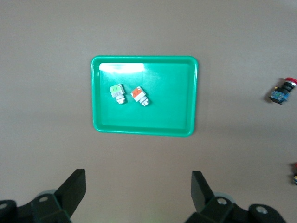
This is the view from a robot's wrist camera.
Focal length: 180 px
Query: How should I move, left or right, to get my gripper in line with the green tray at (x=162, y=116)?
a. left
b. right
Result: b.
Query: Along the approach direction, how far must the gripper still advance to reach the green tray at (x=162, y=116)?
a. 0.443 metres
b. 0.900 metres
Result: a.
